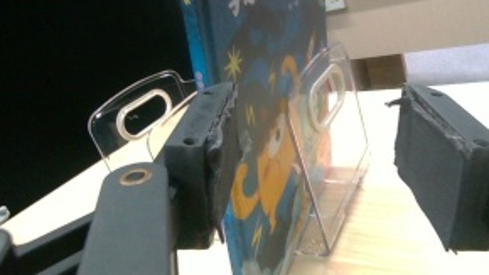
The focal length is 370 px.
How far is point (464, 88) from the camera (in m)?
0.51
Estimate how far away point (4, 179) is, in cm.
119.6
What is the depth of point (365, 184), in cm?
37.5
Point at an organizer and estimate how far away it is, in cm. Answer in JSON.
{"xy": [326, 122], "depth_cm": 31.2}
